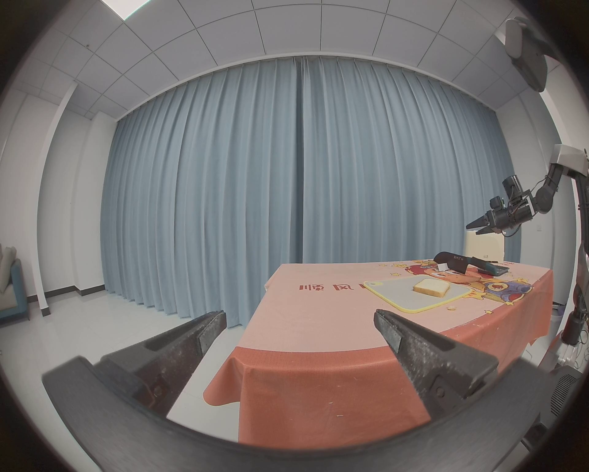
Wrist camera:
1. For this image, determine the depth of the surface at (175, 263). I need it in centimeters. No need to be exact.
The surface at (175, 263) sits about 132 cm away.
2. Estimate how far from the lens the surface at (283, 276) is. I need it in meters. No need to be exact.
It's roughly 0.52 m from the lens.
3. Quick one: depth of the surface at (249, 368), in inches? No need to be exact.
6 in or so.
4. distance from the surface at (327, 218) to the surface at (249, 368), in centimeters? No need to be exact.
Just about 114 cm.
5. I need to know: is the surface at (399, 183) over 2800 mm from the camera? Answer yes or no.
no
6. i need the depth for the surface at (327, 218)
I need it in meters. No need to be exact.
About 1.20 m.
